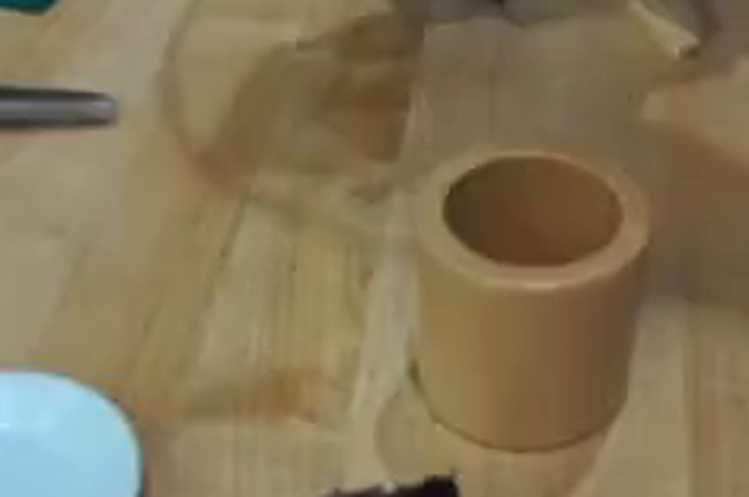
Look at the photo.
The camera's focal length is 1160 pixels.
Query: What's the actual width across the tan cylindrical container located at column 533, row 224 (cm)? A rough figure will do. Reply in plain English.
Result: The tan cylindrical container located at column 533, row 224 has a width of 5 centimeters.
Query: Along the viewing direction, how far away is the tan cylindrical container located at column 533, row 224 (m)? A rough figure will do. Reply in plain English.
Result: In this image, the depth of the tan cylindrical container located at column 533, row 224 is roughly 0.31 meters.
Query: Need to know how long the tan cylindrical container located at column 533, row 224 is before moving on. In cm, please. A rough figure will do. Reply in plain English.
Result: In the real world, the longest dimension of the tan cylindrical container located at column 533, row 224 is about 8 centimeters.
